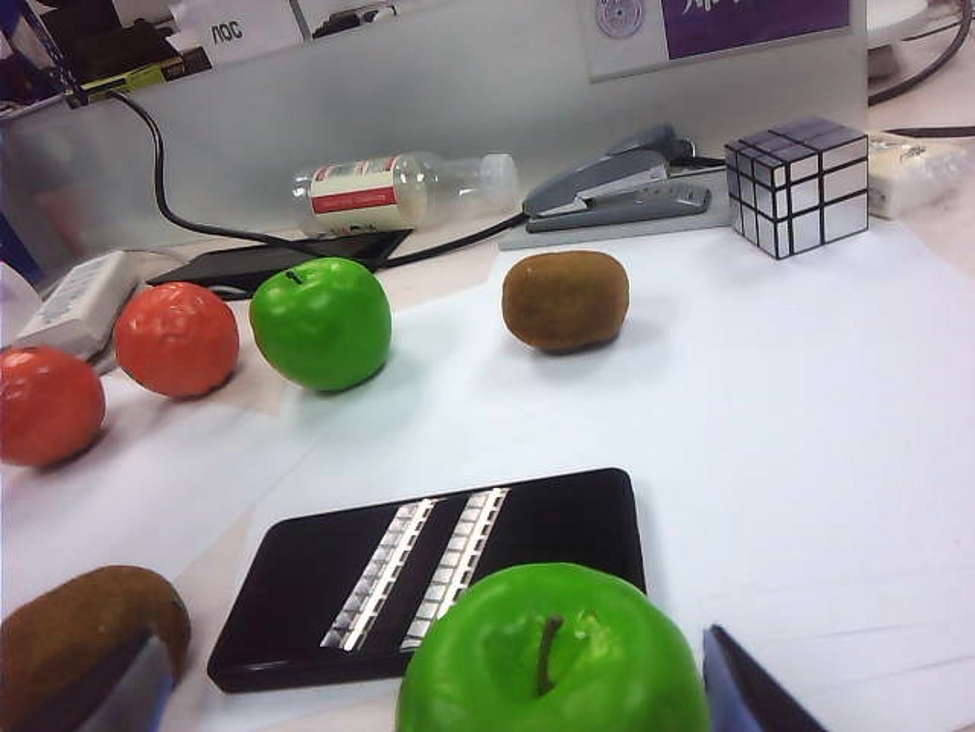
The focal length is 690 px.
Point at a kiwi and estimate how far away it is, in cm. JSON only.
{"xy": [564, 298], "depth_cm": 36.1}
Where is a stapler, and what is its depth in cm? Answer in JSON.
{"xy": [625, 186], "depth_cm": 49.3}
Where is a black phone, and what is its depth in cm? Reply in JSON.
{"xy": [343, 593], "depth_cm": 27.4}
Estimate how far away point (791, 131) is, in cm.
41.0
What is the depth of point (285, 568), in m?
0.295
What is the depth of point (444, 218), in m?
0.610
